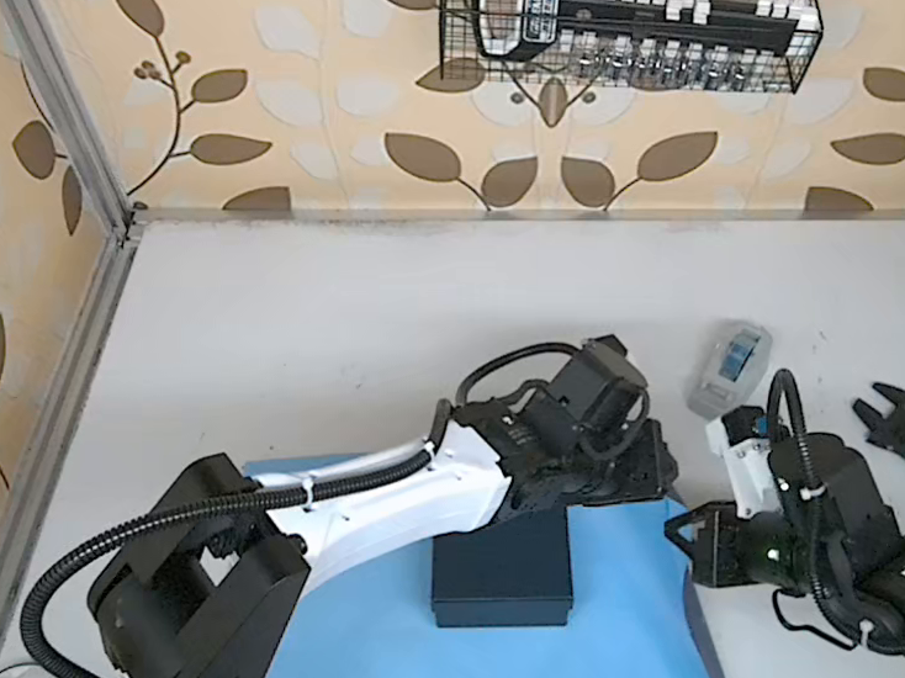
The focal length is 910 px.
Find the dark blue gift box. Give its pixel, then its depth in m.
(520, 575), 0.842 m
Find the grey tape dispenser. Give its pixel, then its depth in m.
(733, 355), 1.020 m
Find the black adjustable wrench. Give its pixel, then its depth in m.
(903, 428), 1.004 m
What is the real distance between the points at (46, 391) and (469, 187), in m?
0.592
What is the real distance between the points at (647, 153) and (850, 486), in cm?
64.3
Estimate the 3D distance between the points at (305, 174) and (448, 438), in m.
0.694
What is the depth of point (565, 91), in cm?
111.5
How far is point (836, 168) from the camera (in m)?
1.195
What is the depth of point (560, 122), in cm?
115.0
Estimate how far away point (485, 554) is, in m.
0.853
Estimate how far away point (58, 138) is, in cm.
112.8
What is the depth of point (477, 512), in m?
0.613
